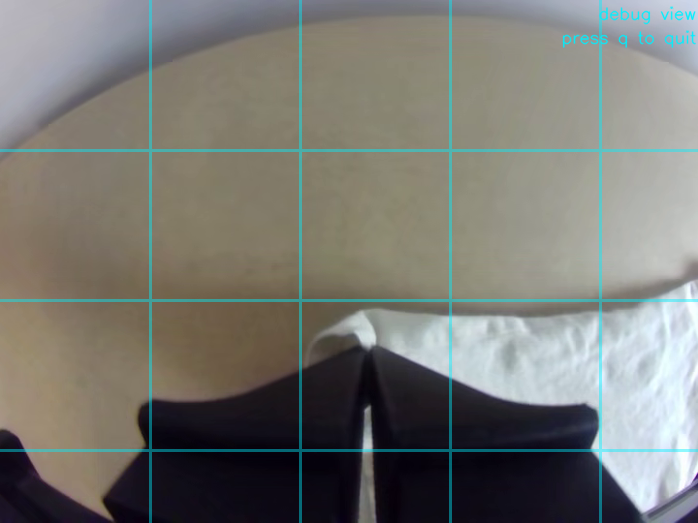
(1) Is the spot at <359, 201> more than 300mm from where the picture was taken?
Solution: No.
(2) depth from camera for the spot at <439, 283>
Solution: The camera is 140mm from the spot at <439, 283>.
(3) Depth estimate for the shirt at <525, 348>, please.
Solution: Its depth is about 132mm.
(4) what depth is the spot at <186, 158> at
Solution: 155mm or so.
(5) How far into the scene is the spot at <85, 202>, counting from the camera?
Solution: Looks like 156mm.
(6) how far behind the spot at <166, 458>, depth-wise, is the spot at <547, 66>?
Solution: By about 120mm.
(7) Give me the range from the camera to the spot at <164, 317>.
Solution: Estimated at 143mm.
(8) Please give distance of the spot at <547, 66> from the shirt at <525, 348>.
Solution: About 171mm, straight-line.
